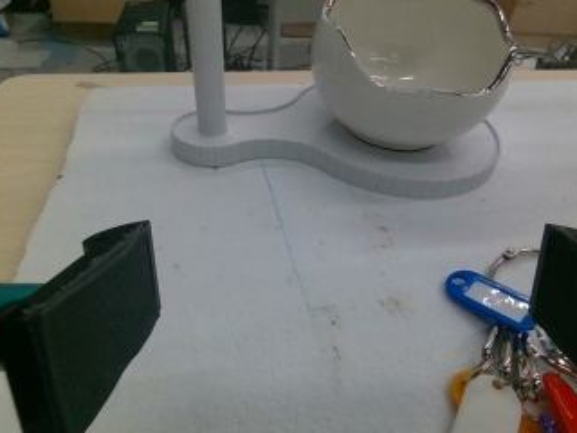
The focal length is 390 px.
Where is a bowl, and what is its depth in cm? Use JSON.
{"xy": [415, 56], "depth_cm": 31.1}
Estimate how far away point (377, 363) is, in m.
0.17
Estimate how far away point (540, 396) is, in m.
0.16
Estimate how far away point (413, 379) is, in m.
0.17
